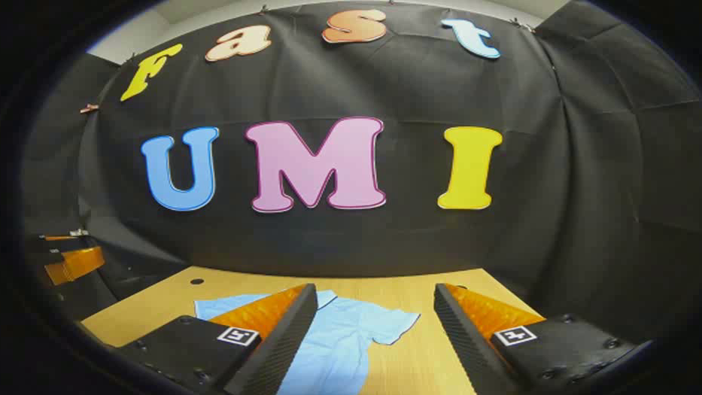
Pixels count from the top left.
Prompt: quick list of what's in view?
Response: shirt, wooden table, gripper fingers, black curtain, colorful letters

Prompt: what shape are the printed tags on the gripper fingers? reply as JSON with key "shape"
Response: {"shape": "square"}

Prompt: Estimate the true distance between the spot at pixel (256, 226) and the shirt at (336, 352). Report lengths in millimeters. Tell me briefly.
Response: distance from the spot at pixel (256, 226) to the shirt at (336, 352) is roughly 471 mm

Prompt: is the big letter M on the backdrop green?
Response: no, it's pink/purple

